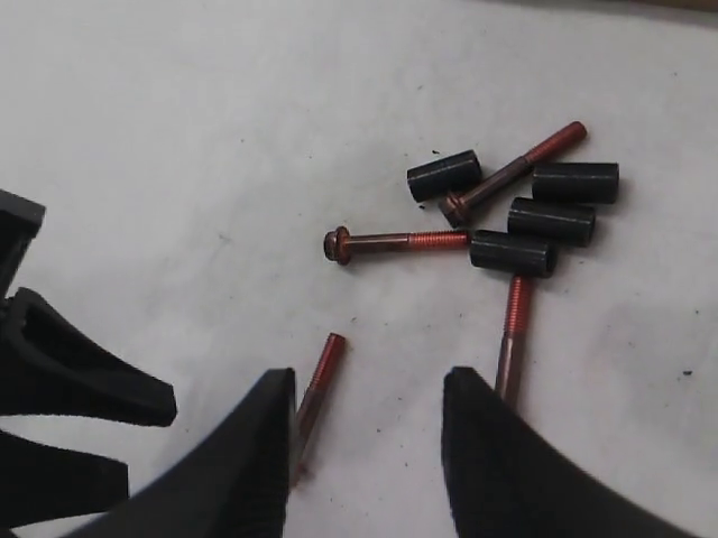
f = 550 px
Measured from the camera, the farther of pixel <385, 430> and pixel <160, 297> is pixel <160, 297>.
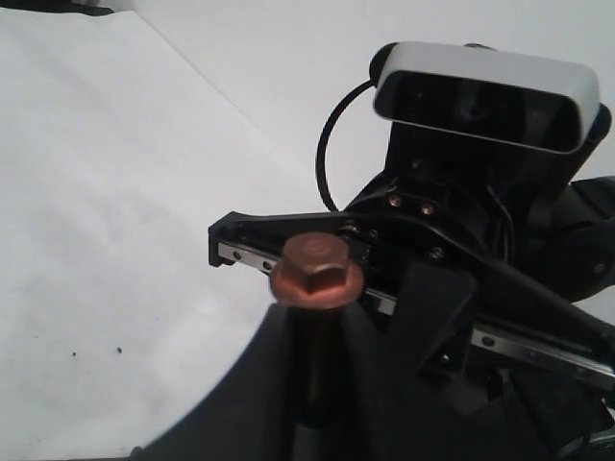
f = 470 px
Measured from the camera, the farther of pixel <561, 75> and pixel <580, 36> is pixel <580, 36>.
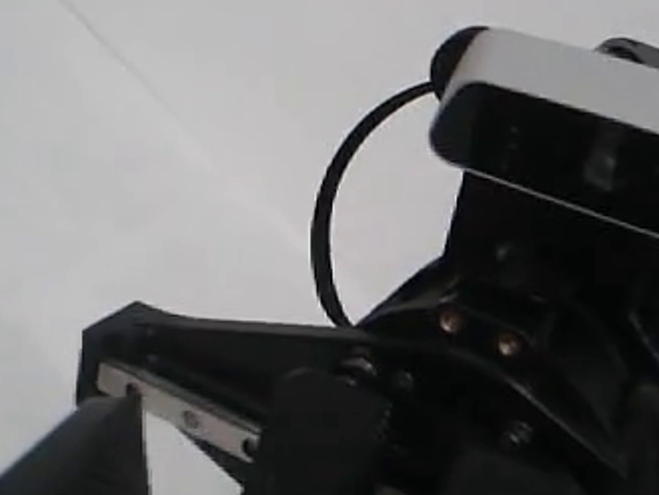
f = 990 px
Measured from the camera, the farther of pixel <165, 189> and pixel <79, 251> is pixel <165, 189>.
